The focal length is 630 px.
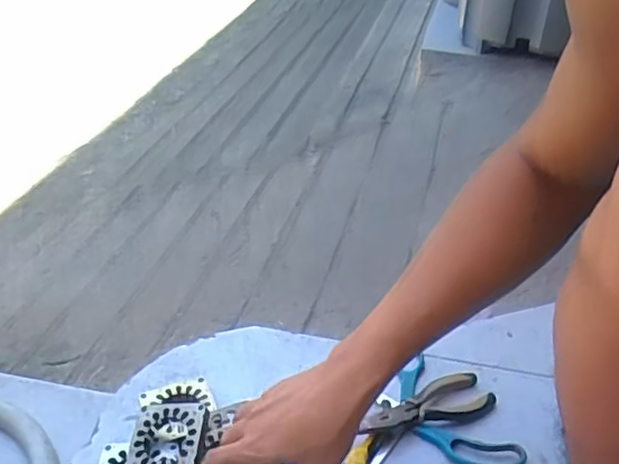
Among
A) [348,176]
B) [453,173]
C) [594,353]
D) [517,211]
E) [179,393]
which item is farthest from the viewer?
[348,176]

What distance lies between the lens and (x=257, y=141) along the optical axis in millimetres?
2150

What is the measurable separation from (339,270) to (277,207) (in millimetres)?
443

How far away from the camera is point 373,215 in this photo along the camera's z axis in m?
1.358

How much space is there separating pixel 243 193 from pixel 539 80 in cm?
82.5

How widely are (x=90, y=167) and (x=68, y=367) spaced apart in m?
1.304

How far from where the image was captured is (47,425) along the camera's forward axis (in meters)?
0.897

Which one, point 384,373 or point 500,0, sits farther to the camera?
point 500,0

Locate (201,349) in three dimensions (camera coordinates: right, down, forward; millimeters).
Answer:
(-133, 145, 777)

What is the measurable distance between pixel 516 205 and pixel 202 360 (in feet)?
1.515

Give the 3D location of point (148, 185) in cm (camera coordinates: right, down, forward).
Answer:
(-49.7, -14.2, 198.0)

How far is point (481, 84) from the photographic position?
1672mm

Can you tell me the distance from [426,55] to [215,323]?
989 millimetres

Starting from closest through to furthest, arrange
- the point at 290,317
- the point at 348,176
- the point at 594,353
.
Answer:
1. the point at 594,353
2. the point at 290,317
3. the point at 348,176

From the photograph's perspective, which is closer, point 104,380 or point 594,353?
point 594,353

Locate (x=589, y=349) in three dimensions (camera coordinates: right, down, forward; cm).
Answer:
(10.7, 4.5, 23.4)

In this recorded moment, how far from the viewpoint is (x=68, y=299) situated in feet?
4.862

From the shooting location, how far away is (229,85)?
2818mm

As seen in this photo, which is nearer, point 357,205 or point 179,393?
point 179,393

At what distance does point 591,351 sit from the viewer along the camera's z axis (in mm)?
233

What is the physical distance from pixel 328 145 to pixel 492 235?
1.310 m

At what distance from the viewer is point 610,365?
221mm

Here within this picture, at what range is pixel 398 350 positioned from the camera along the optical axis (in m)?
0.452
